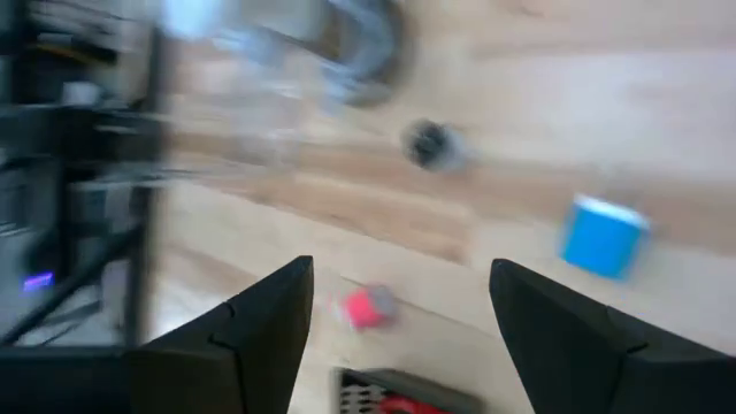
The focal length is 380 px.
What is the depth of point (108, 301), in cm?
67.4
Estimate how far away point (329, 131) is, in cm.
37.5
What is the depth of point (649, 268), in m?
0.216
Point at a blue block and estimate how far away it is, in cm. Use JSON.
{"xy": [606, 230], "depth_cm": 20.0}
